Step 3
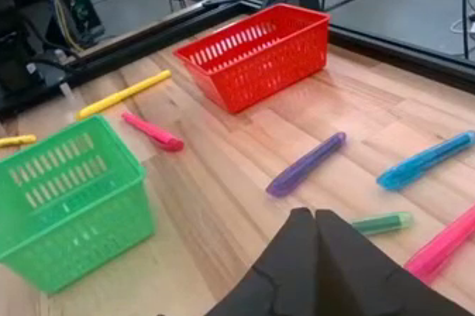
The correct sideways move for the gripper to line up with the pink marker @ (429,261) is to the right.
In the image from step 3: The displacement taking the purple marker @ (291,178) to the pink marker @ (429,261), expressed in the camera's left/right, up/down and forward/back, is 0.075 m right, 0.042 m down and 0.099 m back.
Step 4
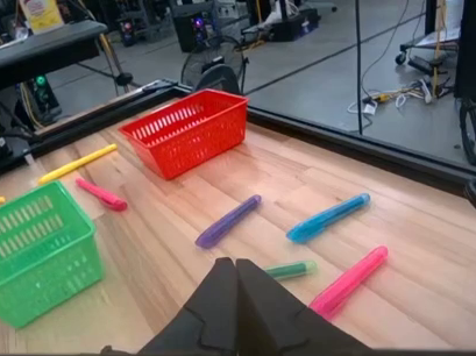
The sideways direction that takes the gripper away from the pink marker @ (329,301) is left.
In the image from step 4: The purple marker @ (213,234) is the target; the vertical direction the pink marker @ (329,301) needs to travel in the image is up.
